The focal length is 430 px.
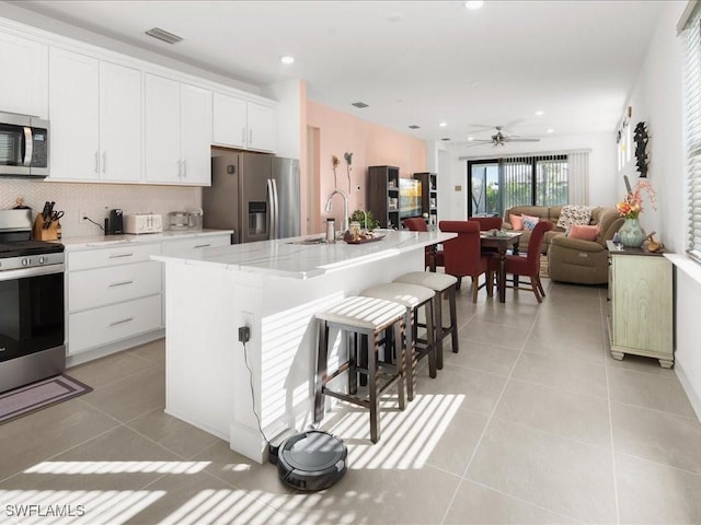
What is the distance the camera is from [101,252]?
3.32 meters

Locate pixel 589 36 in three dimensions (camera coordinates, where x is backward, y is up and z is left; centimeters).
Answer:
(-396, 207, -219)

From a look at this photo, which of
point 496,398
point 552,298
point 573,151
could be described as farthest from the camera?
point 573,151

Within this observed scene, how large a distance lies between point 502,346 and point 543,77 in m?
3.45

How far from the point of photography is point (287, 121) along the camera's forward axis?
16.9 ft

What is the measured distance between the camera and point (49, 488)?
5.97 ft

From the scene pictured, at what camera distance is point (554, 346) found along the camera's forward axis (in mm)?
3613

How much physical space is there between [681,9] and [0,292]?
472 centimetres

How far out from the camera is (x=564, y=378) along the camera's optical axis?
2.94 metres

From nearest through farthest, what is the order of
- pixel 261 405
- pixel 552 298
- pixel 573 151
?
pixel 261 405 < pixel 552 298 < pixel 573 151

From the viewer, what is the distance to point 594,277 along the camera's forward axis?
5902 millimetres

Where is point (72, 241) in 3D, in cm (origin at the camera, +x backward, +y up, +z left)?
(-338, 17, 217)

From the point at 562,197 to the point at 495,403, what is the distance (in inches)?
341

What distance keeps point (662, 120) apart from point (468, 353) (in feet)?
8.20

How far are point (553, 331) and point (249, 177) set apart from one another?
332cm

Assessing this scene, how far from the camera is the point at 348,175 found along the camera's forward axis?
720cm

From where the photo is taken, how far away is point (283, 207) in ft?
15.8

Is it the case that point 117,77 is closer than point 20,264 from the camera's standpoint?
No

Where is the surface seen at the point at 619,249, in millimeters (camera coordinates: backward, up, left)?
(-3340, 97, -2074)

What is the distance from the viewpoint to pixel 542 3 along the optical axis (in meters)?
3.31

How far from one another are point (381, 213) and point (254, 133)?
3300 mm

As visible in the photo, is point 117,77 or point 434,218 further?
point 434,218

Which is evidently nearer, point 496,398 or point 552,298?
point 496,398
